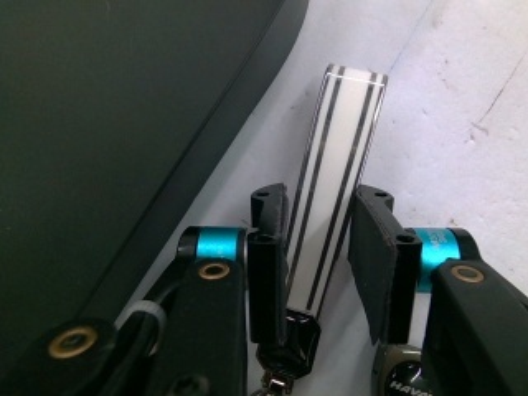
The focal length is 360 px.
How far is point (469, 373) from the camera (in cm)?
5.6
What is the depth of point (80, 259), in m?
0.11
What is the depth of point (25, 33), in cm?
12.2
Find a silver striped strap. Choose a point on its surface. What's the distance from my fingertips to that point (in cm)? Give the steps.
Where the fingertips would meet: pixel (314, 221), depth ≈ 11.4 cm
Silver striped strap: pixel (350, 98), depth ≈ 10.5 cm
Ahead = object depth - fingertip depth = 10.5 - 11.4 = -0.9 cm
Right of the fingertips ≈ 1.0 cm
Down from the fingertips ≈ -3.7 cm
Straight-line distance = √(ahead² + right² + down²) = √((-0.9)² + 1.0² + (-3.7)²) = 3.9 cm
